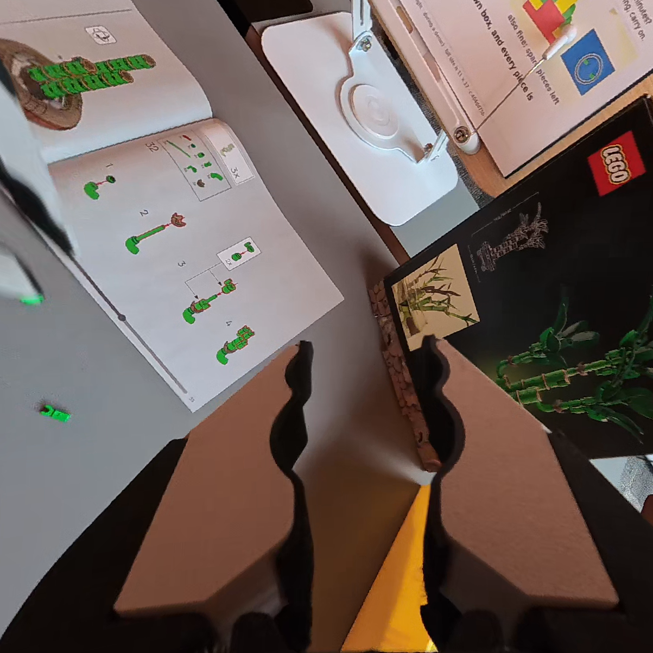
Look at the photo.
Question: How far is the point at [336, 391] located from the point at [198, 536]? Report lengths in centimeters. Leave out the unit.
Answer: 32.0

Question: Let me know whether the point at [378, 50] is farther from the camera than 90 cm.
Answer: No

Question: Distance from camera to the point at [336, 391] minus distance to the point at [198, 536]: what is it? Report lengths in centimeters. Leave out the unit.
Answer: 31.8

Question: Camera distance of the point at [72, 395]? Report lengths in centimeters. Leave out the unit.
Answer: 29.9

Question: So how far is the point at [72, 395] from the point at [324, 13]? Report lengths in centimeters. Leave out the unit.
Answer: 48.2

